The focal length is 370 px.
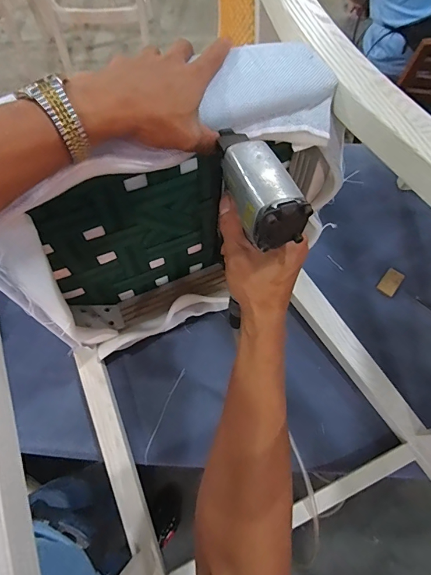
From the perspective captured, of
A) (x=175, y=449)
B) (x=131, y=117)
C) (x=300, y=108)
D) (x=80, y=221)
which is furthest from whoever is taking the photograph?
(x=175, y=449)

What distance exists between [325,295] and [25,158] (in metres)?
0.605

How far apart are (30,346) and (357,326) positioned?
0.626 metres

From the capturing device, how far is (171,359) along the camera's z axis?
703 millimetres

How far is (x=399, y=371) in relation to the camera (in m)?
0.688

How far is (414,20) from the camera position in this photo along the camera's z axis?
1308 millimetres

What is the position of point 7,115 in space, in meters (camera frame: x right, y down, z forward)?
(-0.135, -0.112, 0.242)

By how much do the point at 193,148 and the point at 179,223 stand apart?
0.804 ft

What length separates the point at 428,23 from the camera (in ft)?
4.360

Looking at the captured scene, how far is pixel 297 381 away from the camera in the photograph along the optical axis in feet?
2.256

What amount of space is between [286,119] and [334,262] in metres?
0.452

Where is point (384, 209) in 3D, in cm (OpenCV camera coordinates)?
(40.0, -18.5, 87.9)

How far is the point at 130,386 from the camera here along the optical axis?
2.259 ft

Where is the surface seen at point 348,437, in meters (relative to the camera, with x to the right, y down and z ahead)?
(0.228, 0.258, 0.639)

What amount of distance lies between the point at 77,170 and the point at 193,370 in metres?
0.467

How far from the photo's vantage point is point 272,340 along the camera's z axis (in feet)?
1.129

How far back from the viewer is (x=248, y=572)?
28.0 centimetres

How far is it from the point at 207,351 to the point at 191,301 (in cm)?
9.7

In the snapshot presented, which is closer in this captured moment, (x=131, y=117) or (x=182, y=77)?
(x=131, y=117)

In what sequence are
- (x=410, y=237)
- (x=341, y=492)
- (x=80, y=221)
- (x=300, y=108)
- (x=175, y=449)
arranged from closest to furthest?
(x=300, y=108)
(x=80, y=221)
(x=341, y=492)
(x=175, y=449)
(x=410, y=237)

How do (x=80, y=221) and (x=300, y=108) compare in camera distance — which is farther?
(x=80, y=221)

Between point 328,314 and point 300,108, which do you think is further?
point 328,314

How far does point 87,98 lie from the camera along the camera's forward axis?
266 mm
